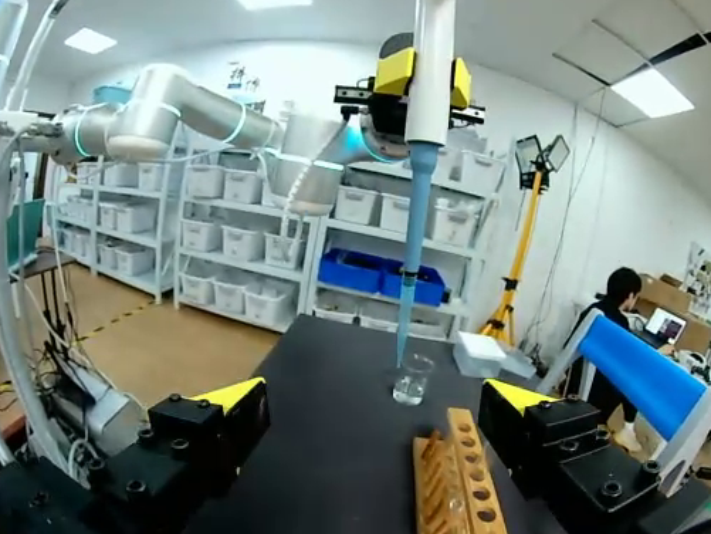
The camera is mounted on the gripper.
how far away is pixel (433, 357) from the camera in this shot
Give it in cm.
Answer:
74 cm
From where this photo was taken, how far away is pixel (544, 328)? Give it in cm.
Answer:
242 cm
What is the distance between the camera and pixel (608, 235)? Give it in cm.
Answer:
220 cm
